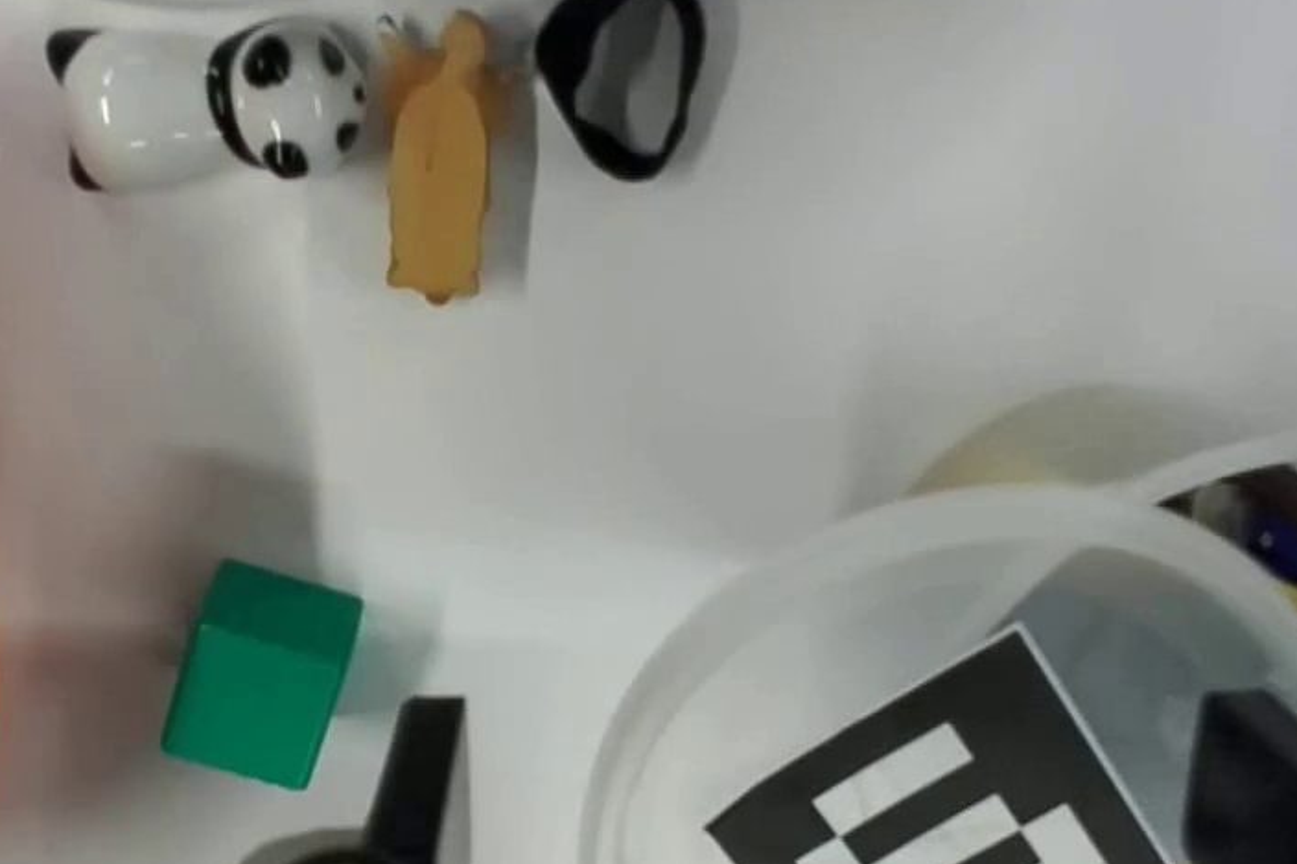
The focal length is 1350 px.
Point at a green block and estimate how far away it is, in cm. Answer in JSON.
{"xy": [258, 678], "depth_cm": 24.9}
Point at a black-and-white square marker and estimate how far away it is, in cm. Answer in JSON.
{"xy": [748, 826], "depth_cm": 21.9}
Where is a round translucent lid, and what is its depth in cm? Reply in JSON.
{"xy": [664, 807], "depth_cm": 21.9}
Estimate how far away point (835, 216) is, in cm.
25.0
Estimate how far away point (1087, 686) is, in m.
0.209
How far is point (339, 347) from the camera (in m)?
0.256
